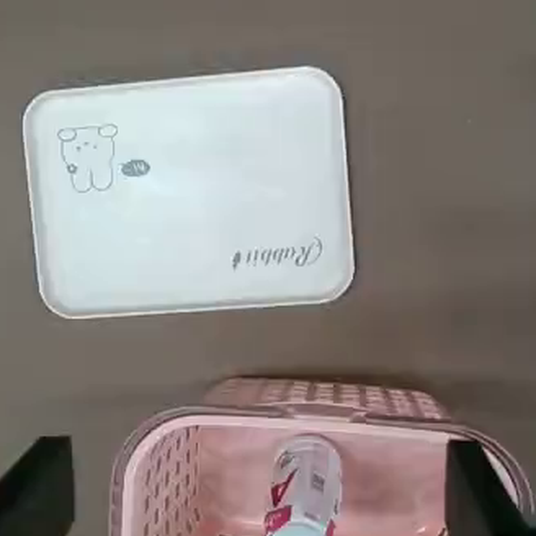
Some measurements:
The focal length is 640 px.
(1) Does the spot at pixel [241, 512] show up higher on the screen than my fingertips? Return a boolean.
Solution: false
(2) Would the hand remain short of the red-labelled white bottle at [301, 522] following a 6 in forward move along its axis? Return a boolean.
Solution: true
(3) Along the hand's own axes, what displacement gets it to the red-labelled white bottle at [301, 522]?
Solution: right 0.3 in, down 7.4 in and forward 10.9 in
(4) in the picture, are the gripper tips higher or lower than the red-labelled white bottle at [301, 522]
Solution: higher
